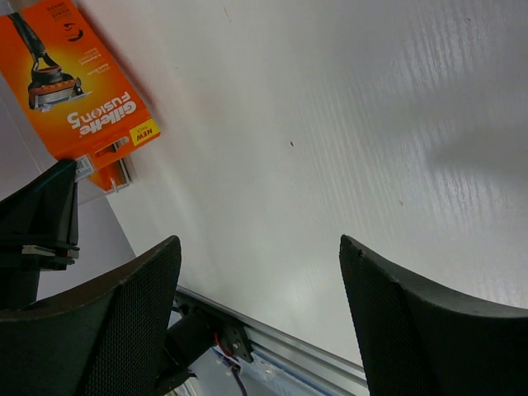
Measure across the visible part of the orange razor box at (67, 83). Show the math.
True size ~ 10.1 cm
Edges: (24, 111), (111, 56)
Size in pixels = sqrt((111 - 24)**2 + (111 - 56)**2) = 103 px
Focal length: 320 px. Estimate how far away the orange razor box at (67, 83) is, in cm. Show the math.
Depth = focal length * true size / size in pixels = 320 * 10.1 / 103 = 31.4 cm
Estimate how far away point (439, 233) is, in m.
0.17
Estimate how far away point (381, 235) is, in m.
0.20
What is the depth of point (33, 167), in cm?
58.5
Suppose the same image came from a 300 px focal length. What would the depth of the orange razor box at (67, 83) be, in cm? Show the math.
Depth = focal length * true size / size in pixels = 300 * 10.1 / 103 = 29.4 cm
